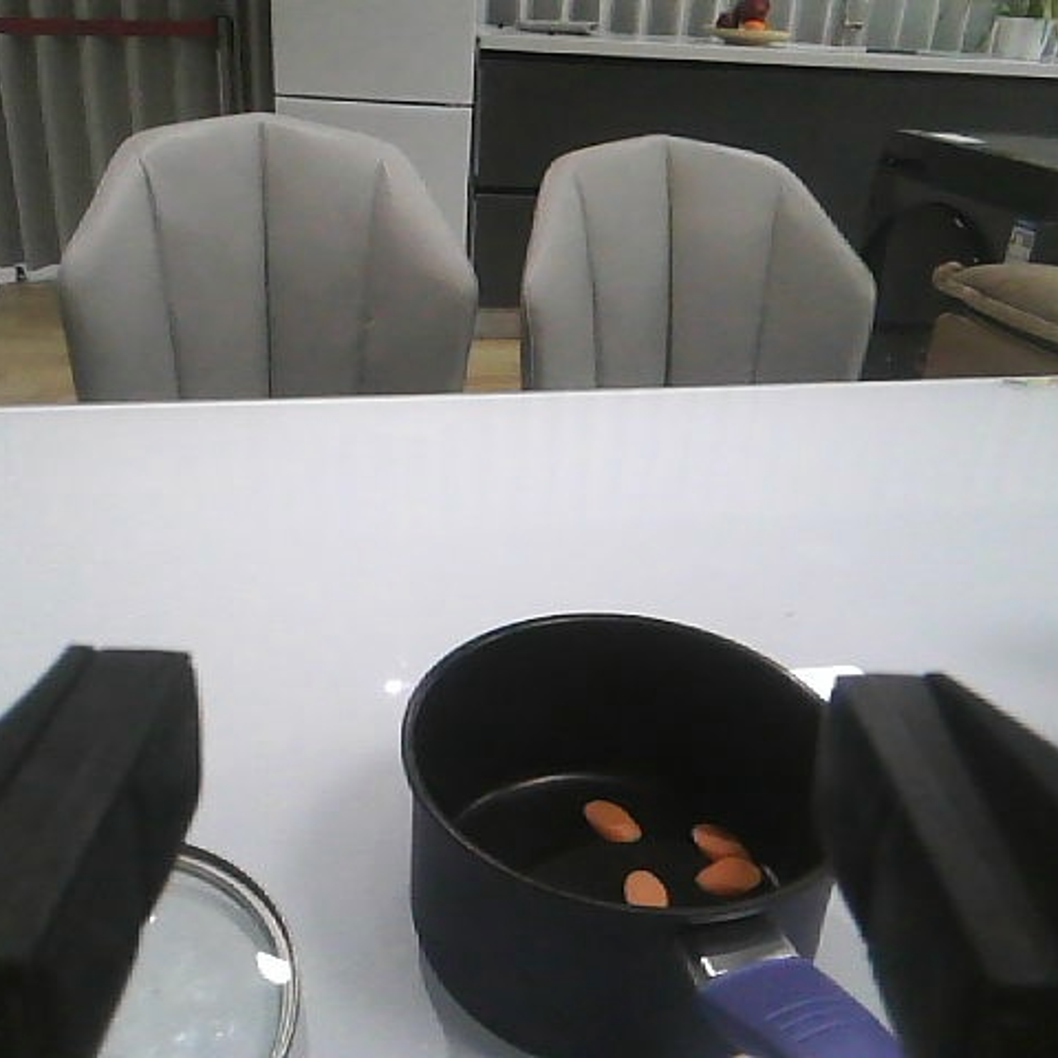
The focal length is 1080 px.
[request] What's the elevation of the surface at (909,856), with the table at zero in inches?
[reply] 10.9 inches
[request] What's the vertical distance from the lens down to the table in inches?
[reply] 13.4 inches
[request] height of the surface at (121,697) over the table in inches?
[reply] 11.0 inches
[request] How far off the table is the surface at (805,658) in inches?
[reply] 0.0 inches
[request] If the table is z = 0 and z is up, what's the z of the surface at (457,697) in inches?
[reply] 2.6 inches
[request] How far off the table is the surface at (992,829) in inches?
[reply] 11.1 inches
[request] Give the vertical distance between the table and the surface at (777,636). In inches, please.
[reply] 0.0 inches
